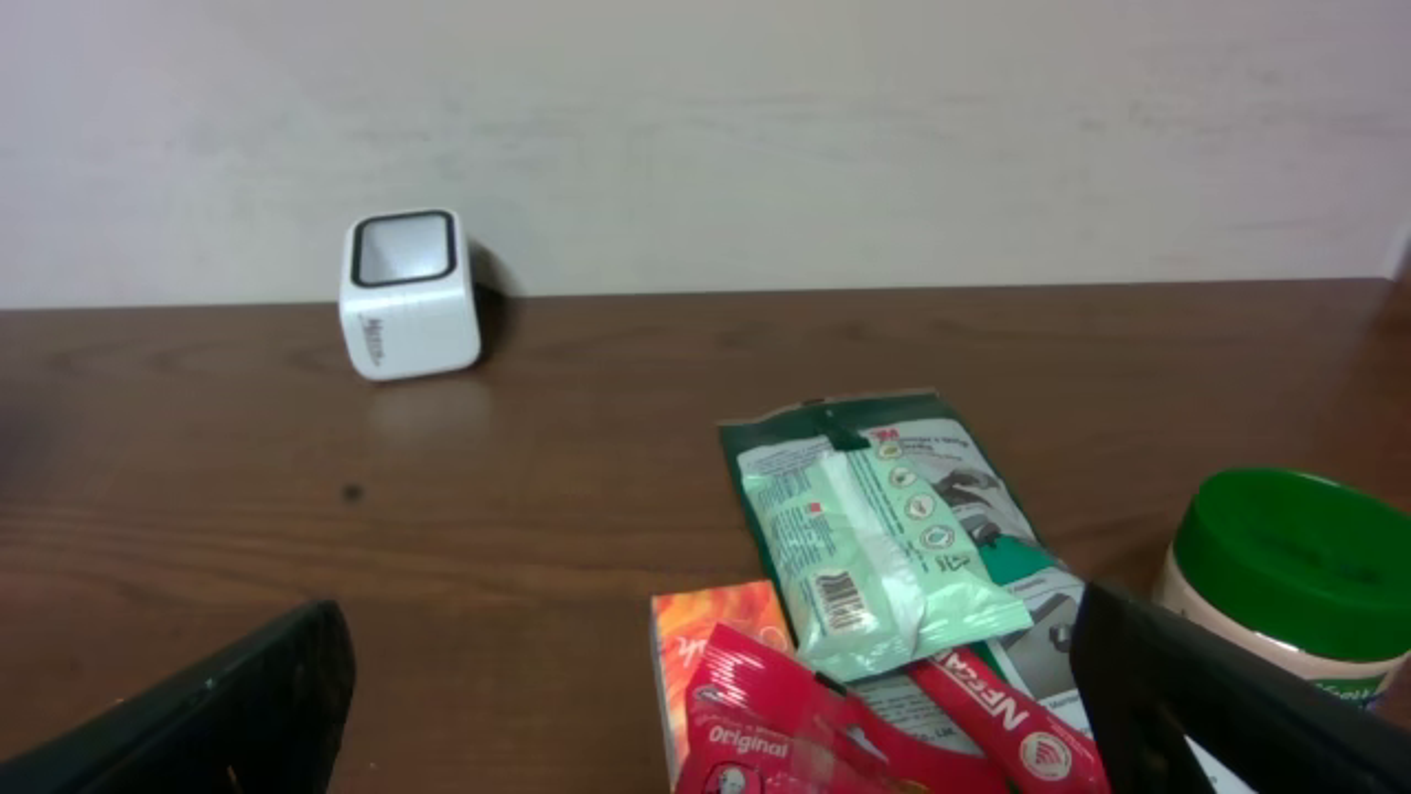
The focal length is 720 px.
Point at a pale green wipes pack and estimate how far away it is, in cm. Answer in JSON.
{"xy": [889, 592], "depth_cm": 26.0}
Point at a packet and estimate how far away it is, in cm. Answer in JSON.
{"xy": [785, 735], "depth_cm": 22.0}
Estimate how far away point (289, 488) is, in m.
0.403
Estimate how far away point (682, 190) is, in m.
0.578
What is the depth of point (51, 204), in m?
0.602
